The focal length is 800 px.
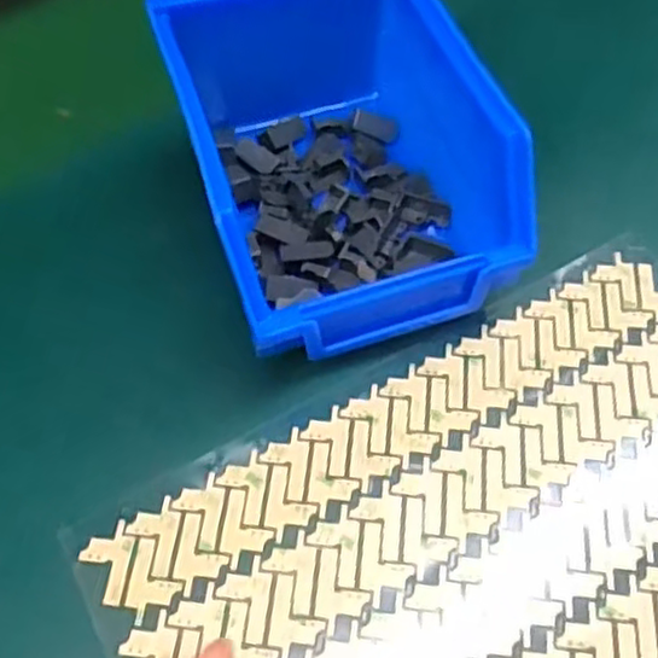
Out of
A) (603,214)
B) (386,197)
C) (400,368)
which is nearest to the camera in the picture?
(400,368)

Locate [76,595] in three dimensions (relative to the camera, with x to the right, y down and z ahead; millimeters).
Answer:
(-81, 86, 260)

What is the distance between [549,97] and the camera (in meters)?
0.482

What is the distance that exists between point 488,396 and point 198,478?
0.108m

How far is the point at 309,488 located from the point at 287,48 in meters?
0.188

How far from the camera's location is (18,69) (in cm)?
44.0

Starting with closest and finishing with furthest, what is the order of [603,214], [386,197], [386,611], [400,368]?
[386,611] → [400,368] → [386,197] → [603,214]

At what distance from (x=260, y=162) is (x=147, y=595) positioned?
0.180 m

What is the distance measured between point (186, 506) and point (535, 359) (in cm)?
13.8

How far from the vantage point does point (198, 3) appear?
310mm

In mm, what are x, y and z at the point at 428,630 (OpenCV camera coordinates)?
(31, 94, 252)

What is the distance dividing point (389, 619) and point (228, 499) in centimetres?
6.6

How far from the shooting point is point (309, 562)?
264mm

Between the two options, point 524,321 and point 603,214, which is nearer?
point 524,321

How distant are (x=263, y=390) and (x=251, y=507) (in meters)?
0.045

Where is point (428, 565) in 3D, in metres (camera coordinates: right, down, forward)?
(0.032, 0.077, 0.262)

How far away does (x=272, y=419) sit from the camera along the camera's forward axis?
291 millimetres

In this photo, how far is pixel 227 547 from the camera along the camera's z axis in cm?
26.6

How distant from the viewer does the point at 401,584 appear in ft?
0.851

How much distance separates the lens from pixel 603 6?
1.538 feet

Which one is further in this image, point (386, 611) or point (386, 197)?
point (386, 197)

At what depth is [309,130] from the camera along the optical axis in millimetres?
357
